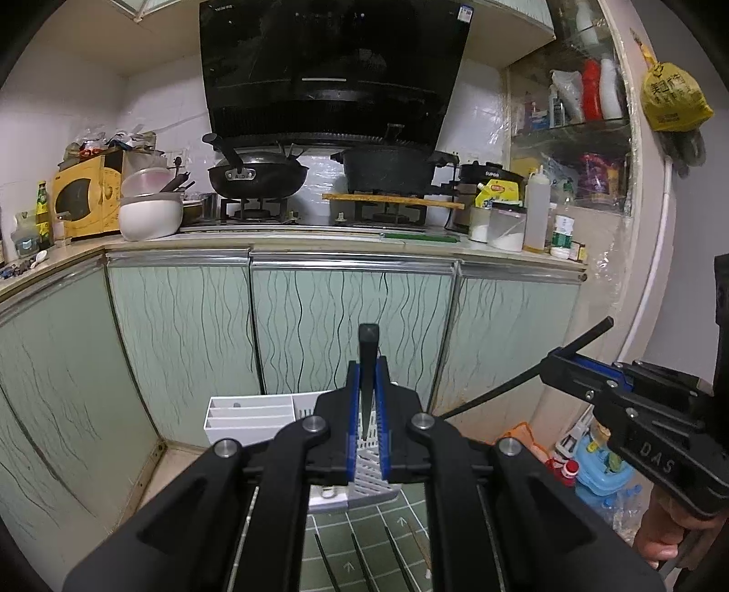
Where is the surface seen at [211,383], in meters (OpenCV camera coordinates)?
(-0.411, 0.221, 0.655)

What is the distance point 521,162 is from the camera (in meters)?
0.952

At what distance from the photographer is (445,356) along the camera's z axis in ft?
2.174

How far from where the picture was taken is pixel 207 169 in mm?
961

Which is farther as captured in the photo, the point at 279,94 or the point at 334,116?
the point at 334,116

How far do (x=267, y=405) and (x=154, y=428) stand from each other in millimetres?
817

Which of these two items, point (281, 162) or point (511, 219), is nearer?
point (511, 219)

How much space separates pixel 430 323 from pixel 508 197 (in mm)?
529

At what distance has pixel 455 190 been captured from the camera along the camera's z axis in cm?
76.0

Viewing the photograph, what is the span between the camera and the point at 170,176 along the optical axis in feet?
1.742

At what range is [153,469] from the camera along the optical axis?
645 mm

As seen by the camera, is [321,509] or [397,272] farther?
[397,272]

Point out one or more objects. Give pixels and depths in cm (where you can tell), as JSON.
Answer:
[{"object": "white slotted utensil holder", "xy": [248, 415], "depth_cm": 27.6}, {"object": "black chopstick", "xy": [368, 339]}]

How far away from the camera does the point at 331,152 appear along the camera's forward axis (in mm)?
1002

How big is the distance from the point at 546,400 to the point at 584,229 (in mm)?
573

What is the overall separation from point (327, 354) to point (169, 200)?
54.8cm

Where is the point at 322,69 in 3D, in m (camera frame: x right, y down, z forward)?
(-0.137, -0.775, 0.691)

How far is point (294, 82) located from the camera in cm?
72.4
